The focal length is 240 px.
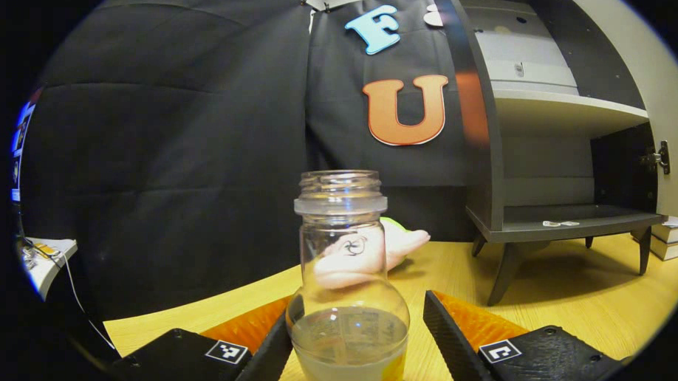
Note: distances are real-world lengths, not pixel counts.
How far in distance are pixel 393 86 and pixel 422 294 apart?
0.730 meters

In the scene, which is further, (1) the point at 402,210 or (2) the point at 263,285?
(1) the point at 402,210

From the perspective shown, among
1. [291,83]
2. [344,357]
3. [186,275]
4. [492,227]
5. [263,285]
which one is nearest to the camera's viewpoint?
[344,357]

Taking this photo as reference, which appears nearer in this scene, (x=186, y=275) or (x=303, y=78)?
(x=186, y=275)

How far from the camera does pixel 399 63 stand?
0.731 m

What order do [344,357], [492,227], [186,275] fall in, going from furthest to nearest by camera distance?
[186,275], [492,227], [344,357]

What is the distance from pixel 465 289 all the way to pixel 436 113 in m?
0.582

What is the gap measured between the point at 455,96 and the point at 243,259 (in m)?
0.904

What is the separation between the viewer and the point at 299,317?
92mm

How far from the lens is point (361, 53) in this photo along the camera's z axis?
810mm

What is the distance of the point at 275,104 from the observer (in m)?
0.762

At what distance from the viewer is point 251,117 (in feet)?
2.338

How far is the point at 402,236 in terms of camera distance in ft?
1.227

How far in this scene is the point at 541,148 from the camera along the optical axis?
359mm

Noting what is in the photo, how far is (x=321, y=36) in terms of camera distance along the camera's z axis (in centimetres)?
85.8

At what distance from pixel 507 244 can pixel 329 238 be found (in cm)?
25.1

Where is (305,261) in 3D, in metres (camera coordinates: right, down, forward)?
(-0.015, 0.034, 0.097)

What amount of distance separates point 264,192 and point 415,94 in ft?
2.027

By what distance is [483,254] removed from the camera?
44.6 cm

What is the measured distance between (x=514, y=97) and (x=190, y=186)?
2.549 feet

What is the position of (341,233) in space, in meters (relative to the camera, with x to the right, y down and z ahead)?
(0.001, 0.019, 0.089)

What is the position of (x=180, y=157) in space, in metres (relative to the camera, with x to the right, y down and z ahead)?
(-0.481, -0.110, 0.579)

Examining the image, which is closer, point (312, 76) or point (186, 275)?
point (186, 275)
